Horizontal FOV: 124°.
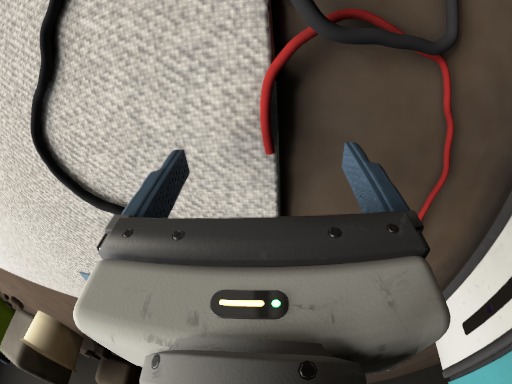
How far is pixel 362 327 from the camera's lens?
4.4 cm

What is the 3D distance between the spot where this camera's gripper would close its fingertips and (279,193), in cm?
6.9

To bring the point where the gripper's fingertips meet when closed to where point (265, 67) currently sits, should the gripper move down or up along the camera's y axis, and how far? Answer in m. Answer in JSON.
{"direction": "up", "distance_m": 0.064}

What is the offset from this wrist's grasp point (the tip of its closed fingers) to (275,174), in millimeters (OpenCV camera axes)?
(11, 9, 45)

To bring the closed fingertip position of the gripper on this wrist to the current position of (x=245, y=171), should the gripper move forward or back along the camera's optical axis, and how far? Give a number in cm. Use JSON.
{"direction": "forward", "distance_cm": 4.4}

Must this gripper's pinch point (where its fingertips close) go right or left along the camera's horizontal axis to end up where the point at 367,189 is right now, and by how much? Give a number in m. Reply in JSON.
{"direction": "right", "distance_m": 0.052}

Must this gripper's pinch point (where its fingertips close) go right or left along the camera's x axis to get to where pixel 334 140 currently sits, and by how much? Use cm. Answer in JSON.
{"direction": "right", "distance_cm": 6.4}

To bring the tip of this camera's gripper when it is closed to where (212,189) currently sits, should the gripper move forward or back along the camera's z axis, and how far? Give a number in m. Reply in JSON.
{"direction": "forward", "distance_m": 0.057}

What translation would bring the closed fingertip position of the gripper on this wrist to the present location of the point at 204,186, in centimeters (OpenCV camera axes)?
(-5.4, 1.9, 5.6)

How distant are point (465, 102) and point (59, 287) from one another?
847mm

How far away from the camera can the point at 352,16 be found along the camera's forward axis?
123 mm

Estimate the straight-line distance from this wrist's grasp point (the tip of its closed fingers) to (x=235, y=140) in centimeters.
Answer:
3.9

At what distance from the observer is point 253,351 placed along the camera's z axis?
3.9 cm

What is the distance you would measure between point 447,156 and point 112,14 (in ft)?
1.086

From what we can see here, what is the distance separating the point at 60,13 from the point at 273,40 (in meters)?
0.191

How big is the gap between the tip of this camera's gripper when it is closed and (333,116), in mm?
75

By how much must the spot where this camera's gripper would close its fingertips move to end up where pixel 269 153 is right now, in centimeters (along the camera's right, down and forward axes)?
(0.5, -0.6, 2.4)

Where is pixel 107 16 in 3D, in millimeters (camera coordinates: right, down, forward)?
(-116, -137, 123)

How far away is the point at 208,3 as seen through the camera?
0.407 ft

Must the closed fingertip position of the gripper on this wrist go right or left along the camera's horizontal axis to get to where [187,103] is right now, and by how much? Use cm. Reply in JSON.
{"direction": "left", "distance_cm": 5.9}
